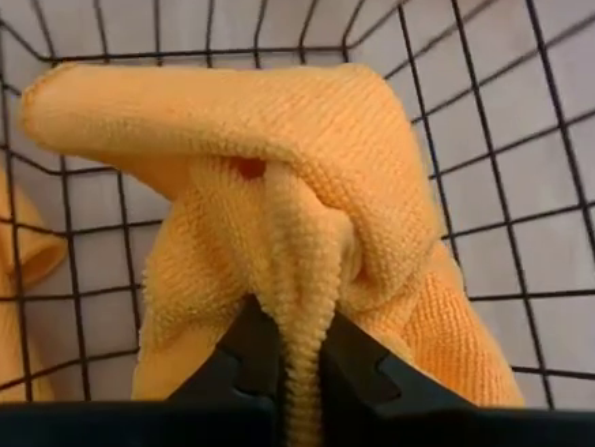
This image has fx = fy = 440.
In terms of distance from the camera, by what margin does the point at x=513, y=98 exceed the point at x=282, y=195?
Options: 187 mm | 390 mm
187 mm
What depth does the camera see the point at x=120, y=210 at?
Options: 196 mm | 1081 mm | 346 mm | 612 mm
196 mm
which one closer to camera, the point at x=376, y=12 or the point at x=241, y=282?
Options: the point at x=241, y=282 | the point at x=376, y=12
the point at x=241, y=282
Which has the larger distance to the camera, the point at x=357, y=386 or the point at x=34, y=102?
Options: the point at x=357, y=386 | the point at x=34, y=102
the point at x=34, y=102
Based on this photo, what's the distance between the point at x=376, y=12 and the point at x=513, y=98?
Options: 169 mm | 297 mm | 96 mm
96 mm
